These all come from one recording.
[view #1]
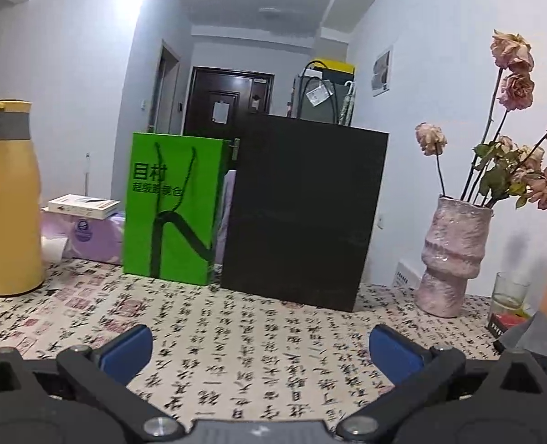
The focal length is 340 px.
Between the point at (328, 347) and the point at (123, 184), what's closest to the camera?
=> the point at (328, 347)
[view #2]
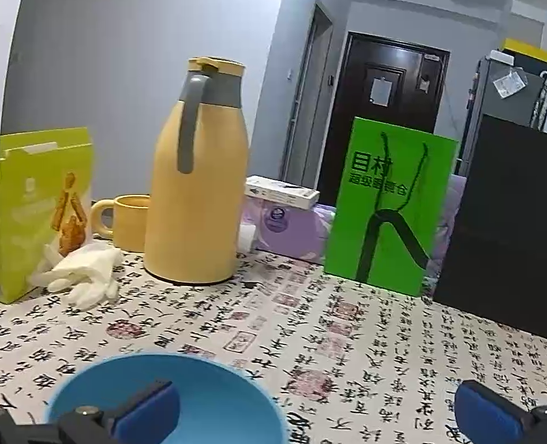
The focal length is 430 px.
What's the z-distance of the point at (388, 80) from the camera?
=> 4780mm
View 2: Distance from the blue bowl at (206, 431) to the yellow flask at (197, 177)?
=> 360mm
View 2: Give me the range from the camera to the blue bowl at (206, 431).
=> 294mm
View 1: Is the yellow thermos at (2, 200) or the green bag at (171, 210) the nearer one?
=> the yellow thermos
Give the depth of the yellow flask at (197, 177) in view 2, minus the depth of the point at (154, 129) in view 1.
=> -3328mm
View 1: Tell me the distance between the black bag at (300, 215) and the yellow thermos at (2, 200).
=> 510mm
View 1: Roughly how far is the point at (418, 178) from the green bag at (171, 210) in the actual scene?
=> 1408mm
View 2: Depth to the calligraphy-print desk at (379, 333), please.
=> 558mm
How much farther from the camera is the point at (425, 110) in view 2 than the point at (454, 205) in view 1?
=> 4075mm
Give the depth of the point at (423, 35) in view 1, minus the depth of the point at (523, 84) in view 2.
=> -1151mm
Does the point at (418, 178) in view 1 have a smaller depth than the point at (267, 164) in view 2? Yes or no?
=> yes
